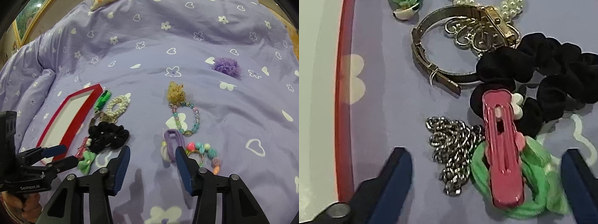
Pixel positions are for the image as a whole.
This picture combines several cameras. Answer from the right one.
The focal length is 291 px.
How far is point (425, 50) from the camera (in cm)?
18.6
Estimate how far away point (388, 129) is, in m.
0.151
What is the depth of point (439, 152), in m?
0.148
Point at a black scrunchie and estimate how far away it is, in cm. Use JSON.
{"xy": [546, 72], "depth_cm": 16.5}
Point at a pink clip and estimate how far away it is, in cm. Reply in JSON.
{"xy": [502, 146], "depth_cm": 13.4}
